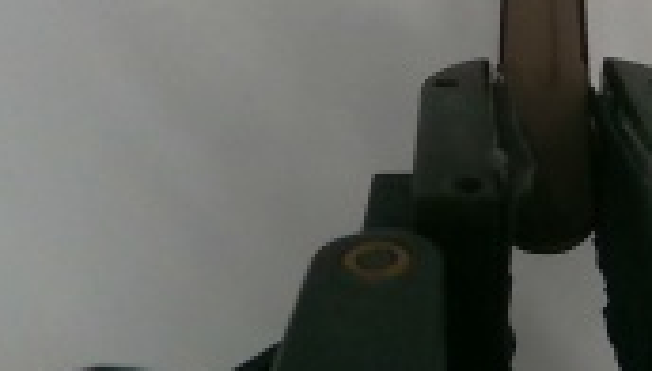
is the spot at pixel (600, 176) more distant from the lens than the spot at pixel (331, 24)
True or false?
False.
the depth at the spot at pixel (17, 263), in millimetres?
169 millimeters.
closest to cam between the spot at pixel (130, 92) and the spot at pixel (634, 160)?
The spot at pixel (634, 160).
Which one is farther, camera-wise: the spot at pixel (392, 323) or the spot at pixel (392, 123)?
The spot at pixel (392, 123).
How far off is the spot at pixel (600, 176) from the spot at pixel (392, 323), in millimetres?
36 millimeters.
